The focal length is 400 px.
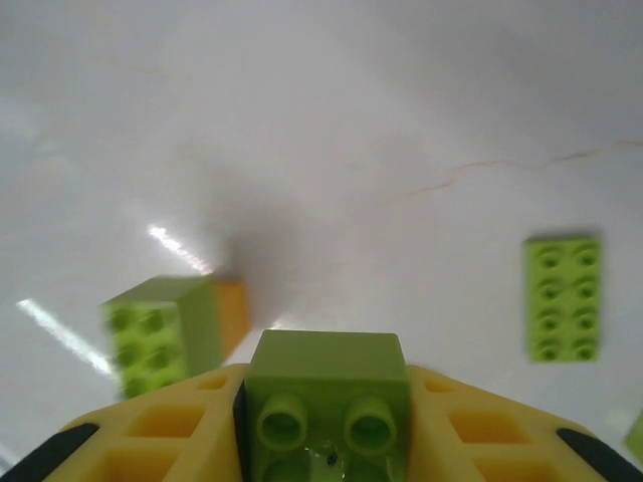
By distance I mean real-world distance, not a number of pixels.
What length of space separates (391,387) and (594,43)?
0.190 m

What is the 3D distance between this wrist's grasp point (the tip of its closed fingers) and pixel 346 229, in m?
0.128

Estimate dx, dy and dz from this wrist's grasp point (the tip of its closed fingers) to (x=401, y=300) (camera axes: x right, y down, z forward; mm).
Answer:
(44, -1, 124)

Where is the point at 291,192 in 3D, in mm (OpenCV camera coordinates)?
(-15, -27, 216)

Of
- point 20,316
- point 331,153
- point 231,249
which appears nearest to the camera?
point 331,153

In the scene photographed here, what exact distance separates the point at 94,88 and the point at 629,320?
314 millimetres

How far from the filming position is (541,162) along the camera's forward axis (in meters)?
0.191

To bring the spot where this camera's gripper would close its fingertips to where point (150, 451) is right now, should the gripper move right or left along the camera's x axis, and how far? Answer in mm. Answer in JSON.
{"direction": "left", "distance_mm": 26}

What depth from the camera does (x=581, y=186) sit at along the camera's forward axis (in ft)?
0.622

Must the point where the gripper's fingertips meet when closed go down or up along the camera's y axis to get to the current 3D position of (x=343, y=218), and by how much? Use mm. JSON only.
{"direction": "up", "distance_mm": 46}

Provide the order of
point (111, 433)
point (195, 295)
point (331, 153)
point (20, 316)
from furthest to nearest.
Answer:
1. point (20, 316)
2. point (331, 153)
3. point (195, 295)
4. point (111, 433)

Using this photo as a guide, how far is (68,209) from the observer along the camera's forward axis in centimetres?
24.3

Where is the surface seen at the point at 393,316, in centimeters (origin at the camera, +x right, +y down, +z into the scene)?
(4.1, 4.2, 22.1)

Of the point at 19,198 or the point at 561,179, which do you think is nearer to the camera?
the point at 561,179

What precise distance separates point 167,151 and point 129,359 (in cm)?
11.6

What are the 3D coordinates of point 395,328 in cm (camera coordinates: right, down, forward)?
(4.3, 4.9, 22.2)

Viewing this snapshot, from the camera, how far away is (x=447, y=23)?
18.5 cm

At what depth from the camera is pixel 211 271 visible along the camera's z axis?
9.24 inches

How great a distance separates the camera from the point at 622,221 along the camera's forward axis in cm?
19.0

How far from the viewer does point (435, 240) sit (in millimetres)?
208

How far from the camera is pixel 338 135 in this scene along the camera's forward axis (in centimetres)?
20.5

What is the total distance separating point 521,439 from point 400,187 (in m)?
0.155

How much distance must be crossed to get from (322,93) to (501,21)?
0.090m

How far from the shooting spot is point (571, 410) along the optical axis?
0.214 meters

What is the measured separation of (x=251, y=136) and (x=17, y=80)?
14.7 cm

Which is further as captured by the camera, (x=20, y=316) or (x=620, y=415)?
(x=20, y=316)
